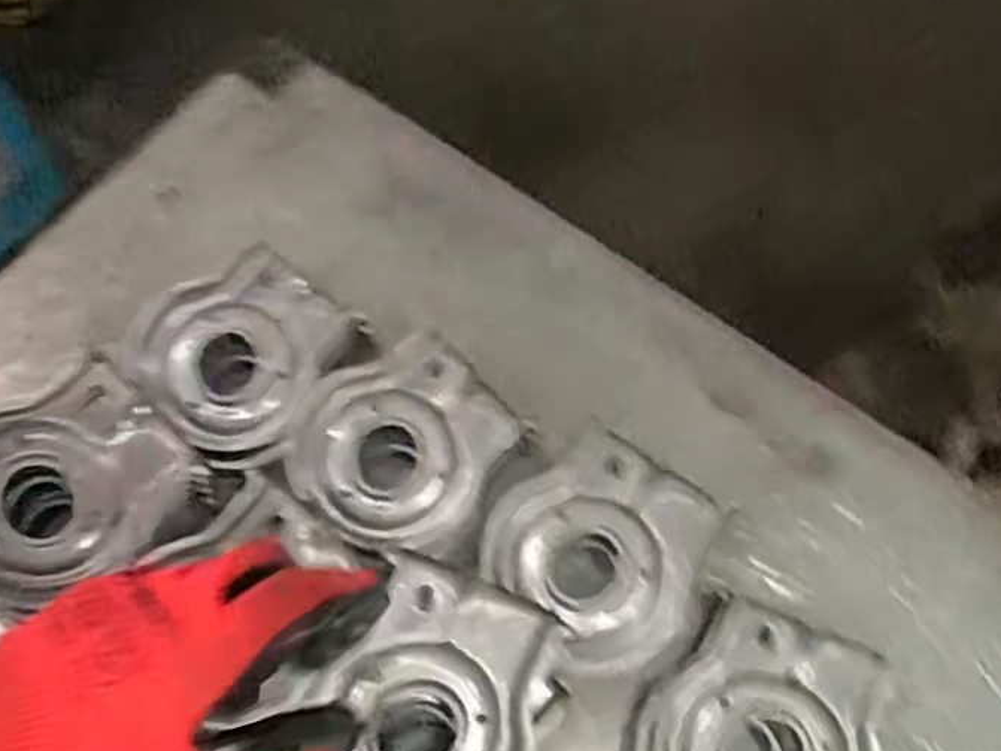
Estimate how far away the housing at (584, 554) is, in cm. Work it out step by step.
Edge pixels: (529, 475), (679, 645)
True size: about 12.3 cm
Size in pixels = sqrt((679 - 529)^2 + (645 - 475)^2) = 227 px
Focal length: about 890 px
Depth = focal length * true size / size in pixels = 890 * 12.3 / 227 = 48.2 cm
